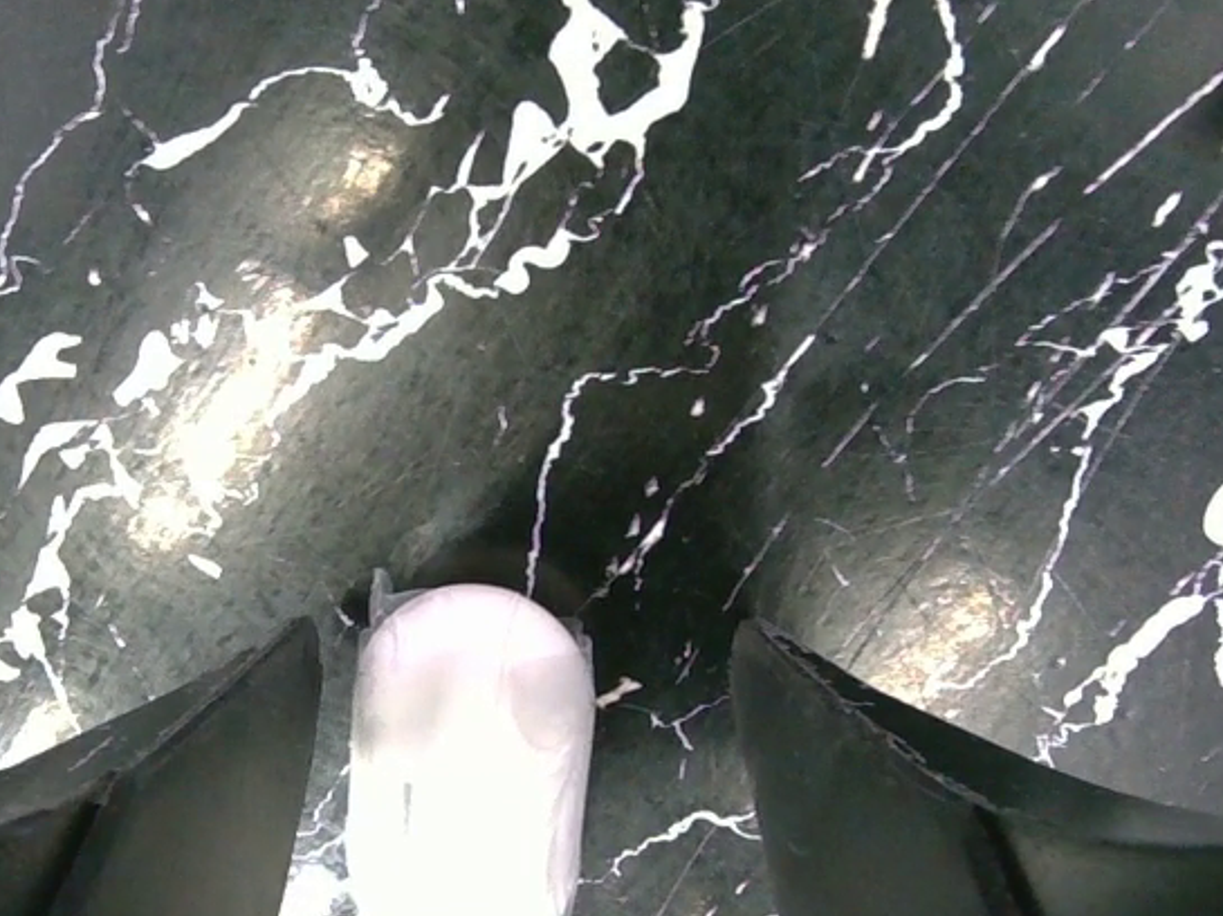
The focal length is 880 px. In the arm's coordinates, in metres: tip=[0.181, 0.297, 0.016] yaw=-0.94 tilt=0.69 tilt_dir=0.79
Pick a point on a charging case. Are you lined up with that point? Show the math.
Charging case: pixel (470, 777)
Going straight down, the gripper lands at: (519, 640)
Offset right in the image ≈ -0.004 m
Offset up in the image ≈ -0.014 m
Image right, in the arm's axes = (cos(yaw), sin(yaw)) = (cos(-0.94), sin(-0.94)) = (0.590, -0.808)
Image up, in the arm's axes = (-sin(yaw), cos(yaw)) = (0.808, 0.590)
Move = offset right · image right + offset up · image up = -0.004 · (0.590, -0.808) + (-0.014) · (0.808, 0.590) = (-0.014, -0.005) m
Goal = tip + move = (0.181, 0.297) + (-0.014, -0.005) = (0.167, 0.292) m
Length of the move = √((-0.014)² + (-0.005)²) = 0.015 m
Lined up (within 0.02 m)? 0.015 < 0.02, so yes
